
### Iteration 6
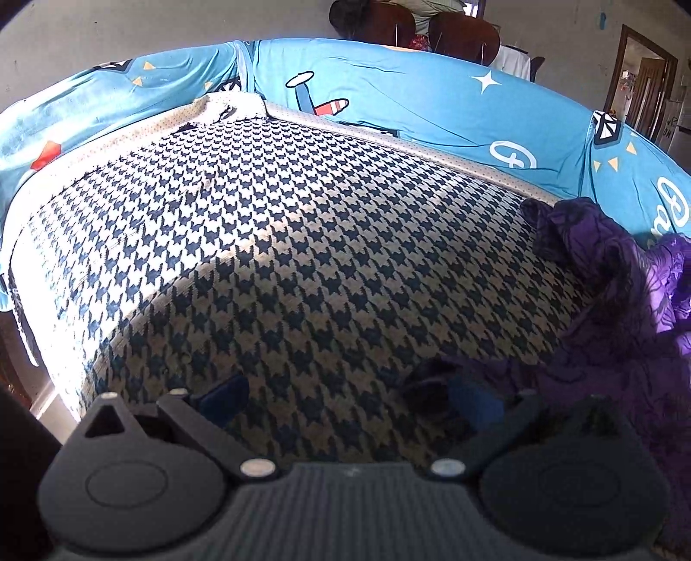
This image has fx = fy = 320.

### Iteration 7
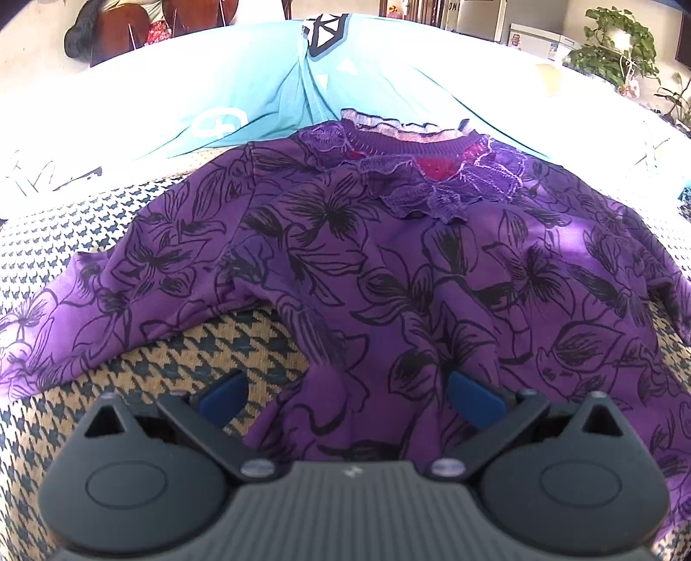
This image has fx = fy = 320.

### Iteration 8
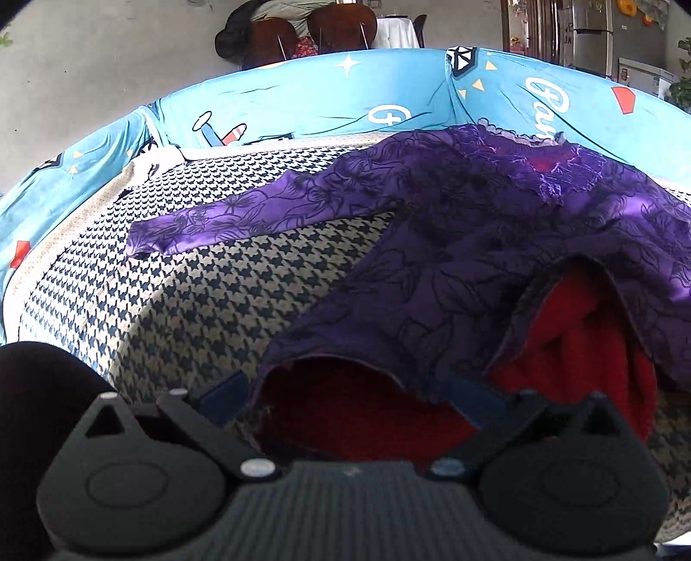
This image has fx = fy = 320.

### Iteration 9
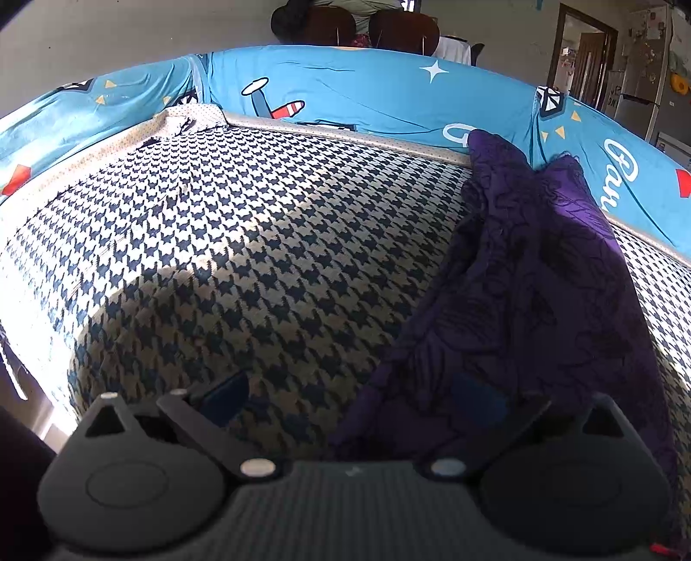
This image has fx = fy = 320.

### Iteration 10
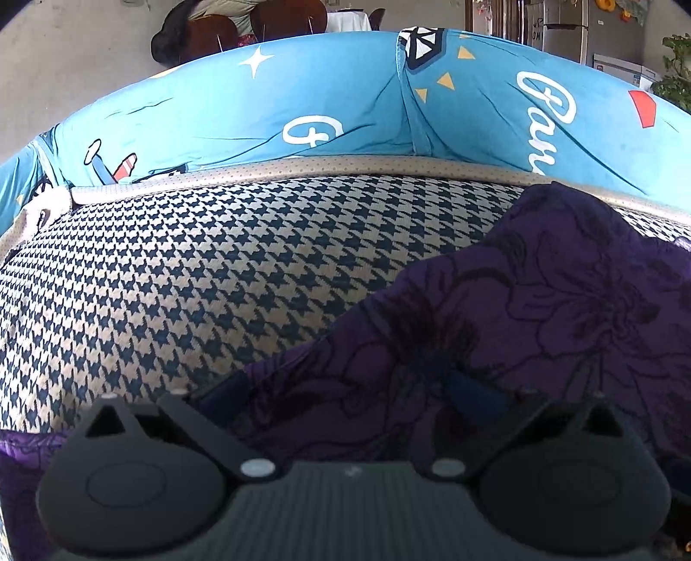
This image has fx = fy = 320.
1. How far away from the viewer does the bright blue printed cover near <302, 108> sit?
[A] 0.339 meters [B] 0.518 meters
A
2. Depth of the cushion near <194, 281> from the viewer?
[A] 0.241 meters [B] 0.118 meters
A
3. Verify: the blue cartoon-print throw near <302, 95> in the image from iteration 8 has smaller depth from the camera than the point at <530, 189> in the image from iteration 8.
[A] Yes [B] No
B
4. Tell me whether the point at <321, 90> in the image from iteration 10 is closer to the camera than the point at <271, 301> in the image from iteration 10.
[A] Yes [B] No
B
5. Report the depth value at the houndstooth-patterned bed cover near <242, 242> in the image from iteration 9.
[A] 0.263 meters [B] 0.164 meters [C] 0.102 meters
A
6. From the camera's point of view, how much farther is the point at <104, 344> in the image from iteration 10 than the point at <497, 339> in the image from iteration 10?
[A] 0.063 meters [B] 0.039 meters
A
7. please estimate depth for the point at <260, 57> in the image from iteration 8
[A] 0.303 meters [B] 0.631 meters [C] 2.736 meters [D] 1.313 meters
D
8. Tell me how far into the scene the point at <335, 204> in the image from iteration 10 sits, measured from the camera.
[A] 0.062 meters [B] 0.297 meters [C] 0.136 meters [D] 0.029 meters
B
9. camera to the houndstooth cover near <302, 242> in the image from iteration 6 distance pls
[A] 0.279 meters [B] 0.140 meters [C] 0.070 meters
A
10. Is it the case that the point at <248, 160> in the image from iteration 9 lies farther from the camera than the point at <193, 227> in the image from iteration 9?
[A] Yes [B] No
A
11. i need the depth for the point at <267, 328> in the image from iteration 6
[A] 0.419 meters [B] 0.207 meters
B
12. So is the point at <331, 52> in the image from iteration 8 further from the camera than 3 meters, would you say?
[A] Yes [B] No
B
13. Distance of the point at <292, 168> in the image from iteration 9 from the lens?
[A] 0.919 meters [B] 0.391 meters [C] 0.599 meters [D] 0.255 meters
B
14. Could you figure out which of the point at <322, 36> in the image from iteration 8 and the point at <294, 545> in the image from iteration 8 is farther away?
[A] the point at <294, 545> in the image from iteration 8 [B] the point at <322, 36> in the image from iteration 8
B
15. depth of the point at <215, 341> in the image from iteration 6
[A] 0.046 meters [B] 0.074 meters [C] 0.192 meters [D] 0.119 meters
C
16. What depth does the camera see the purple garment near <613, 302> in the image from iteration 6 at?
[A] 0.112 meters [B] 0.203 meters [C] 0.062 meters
B
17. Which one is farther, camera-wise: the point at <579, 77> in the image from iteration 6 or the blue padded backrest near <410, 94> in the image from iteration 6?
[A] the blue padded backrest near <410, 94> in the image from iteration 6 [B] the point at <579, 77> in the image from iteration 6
B
